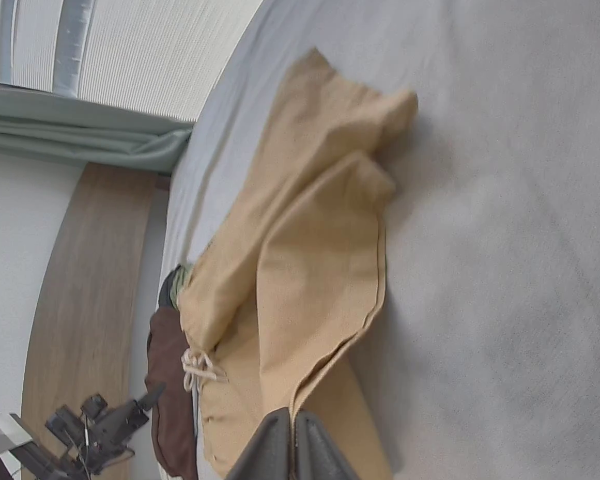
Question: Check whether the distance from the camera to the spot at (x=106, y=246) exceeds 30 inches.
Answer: Yes

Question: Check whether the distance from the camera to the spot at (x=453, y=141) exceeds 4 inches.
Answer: Yes

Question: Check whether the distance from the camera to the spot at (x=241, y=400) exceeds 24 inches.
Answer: No

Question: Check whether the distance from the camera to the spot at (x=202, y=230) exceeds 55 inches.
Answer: No

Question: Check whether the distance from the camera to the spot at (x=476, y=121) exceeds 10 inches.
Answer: No

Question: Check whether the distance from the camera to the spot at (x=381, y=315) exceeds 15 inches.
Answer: No

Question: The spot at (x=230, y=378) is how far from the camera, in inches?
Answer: Roughly 12.2 inches

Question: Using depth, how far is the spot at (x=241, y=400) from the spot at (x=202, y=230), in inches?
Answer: Roughly 15.5 inches

